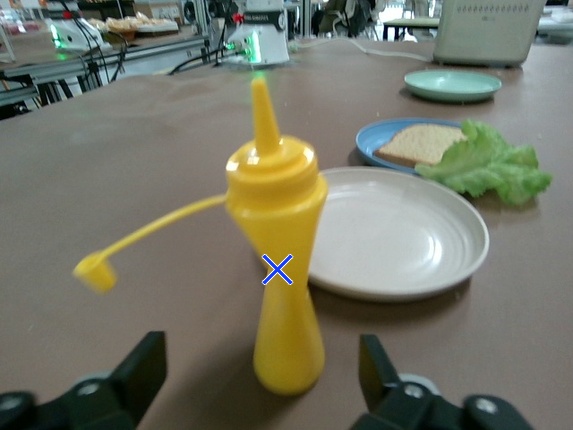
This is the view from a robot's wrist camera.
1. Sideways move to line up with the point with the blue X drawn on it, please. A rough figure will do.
Roughly 6mm to the right.
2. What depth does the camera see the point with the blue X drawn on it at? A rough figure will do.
Roughly 157mm.
